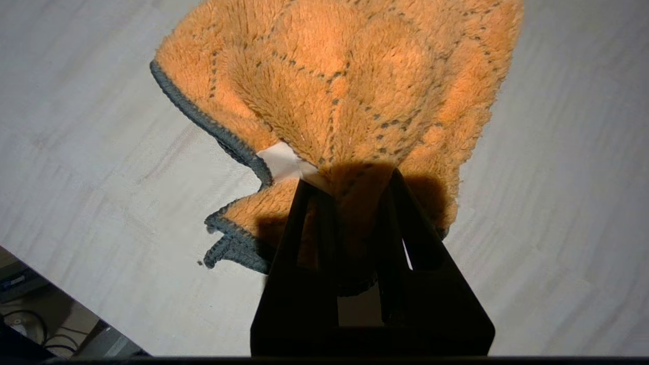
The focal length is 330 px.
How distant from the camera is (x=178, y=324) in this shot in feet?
0.748

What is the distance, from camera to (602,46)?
227mm

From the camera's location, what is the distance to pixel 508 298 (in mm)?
217

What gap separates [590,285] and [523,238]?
0.052 meters

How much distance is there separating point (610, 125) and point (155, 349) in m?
0.346

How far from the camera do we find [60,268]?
23.6 cm

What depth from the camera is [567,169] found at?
0.728ft

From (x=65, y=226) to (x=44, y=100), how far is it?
0.319 ft

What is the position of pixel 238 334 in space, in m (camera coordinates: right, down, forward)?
(-0.059, 0.103, 0.225)

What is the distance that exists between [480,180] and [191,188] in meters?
0.200

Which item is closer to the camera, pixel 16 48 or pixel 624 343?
pixel 624 343

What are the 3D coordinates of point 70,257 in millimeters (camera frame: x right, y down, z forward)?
(-181, 54, 236)

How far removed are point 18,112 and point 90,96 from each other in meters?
0.057

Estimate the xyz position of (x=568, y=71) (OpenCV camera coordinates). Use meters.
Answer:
(0.169, -0.077, 0.227)

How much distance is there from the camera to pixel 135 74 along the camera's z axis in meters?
0.246

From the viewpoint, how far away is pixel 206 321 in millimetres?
227

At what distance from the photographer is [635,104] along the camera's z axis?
0.222 m

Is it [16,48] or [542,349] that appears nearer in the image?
[542,349]

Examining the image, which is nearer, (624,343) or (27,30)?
(624,343)

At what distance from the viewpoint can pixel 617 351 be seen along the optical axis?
207 millimetres

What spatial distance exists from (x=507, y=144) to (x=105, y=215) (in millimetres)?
286
